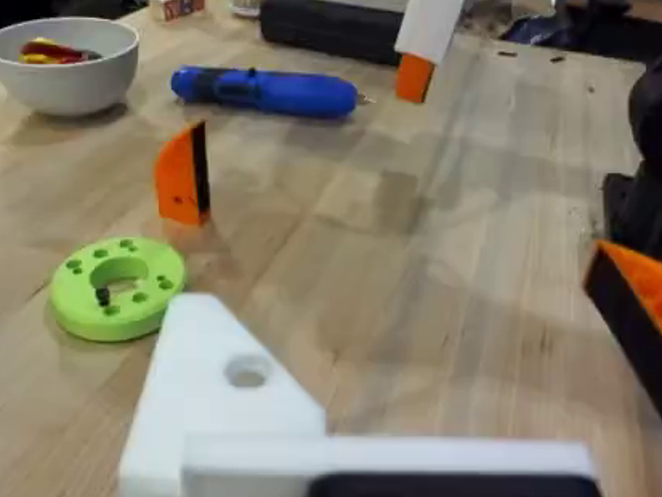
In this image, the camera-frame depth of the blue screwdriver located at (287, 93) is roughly 0.628m.
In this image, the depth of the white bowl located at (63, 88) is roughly 0.564m.
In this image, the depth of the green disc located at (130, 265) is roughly 0.410m.
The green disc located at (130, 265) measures 0.082m across.
